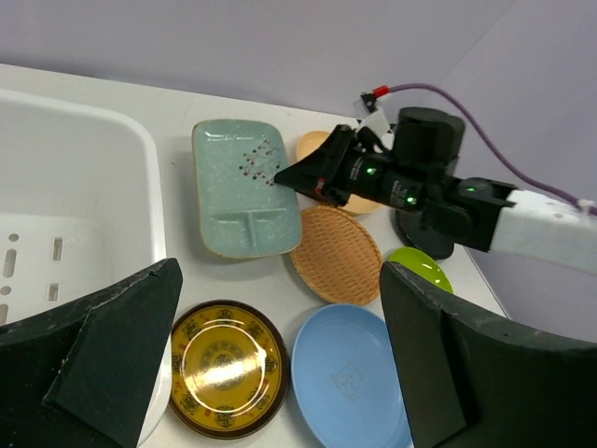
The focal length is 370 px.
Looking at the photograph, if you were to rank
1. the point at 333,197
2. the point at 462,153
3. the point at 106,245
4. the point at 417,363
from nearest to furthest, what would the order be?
1. the point at 417,363
2. the point at 106,245
3. the point at 333,197
4. the point at 462,153

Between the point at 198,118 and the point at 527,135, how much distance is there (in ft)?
2.129

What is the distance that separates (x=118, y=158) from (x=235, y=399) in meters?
0.279

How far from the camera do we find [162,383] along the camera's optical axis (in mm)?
225

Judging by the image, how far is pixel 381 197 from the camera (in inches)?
17.45

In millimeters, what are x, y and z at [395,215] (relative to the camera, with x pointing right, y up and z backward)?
(207, 25, -732)

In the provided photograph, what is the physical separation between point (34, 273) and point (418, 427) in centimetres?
39.3

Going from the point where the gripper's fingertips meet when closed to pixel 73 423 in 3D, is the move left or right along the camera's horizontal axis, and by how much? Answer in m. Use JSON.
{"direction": "left", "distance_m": 0.043}

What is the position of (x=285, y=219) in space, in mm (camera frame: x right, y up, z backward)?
(-7, 10, -487)

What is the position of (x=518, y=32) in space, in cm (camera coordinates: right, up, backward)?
(46.2, 39.8, -73.8)

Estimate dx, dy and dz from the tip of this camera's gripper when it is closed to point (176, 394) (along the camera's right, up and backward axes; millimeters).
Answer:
(-112, -154, -222)

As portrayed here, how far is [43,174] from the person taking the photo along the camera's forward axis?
34.9cm

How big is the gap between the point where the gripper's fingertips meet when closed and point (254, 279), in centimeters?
36.0

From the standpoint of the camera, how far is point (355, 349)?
505 millimetres

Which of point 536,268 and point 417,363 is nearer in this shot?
point 417,363

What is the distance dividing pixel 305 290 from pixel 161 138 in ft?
1.044

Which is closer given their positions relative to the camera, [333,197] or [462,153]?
[333,197]

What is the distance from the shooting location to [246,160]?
50.9 centimetres

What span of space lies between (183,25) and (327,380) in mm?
550

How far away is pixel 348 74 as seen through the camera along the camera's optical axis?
761mm

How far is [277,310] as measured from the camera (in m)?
0.494

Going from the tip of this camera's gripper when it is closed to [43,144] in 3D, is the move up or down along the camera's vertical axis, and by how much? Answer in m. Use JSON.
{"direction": "up", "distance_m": 0.092}

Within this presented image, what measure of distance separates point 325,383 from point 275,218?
216 mm

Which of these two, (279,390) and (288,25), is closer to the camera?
(279,390)

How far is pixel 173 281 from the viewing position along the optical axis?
5.73 inches

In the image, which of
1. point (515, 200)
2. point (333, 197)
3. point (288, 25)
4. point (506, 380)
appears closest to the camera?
point (506, 380)

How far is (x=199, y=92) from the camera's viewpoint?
0.669 m
